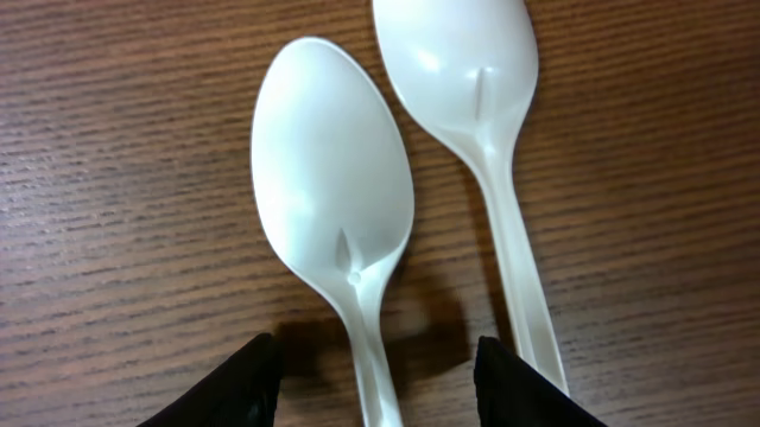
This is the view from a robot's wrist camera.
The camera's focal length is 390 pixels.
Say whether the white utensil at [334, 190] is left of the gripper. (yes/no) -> Yes.
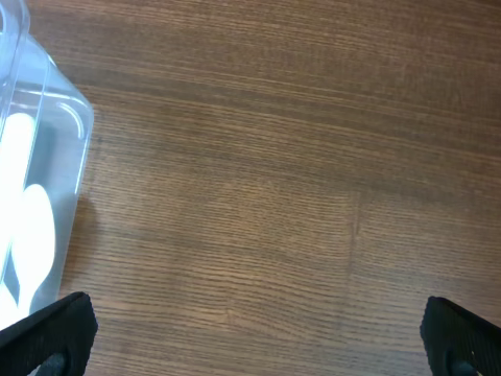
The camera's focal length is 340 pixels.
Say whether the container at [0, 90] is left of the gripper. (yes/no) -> Yes.
